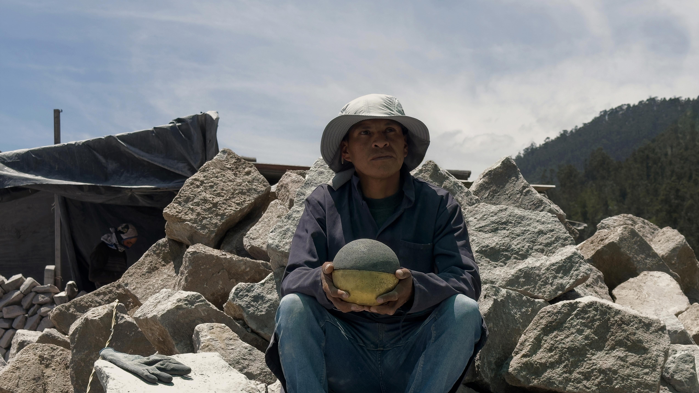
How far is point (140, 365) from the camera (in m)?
2.678
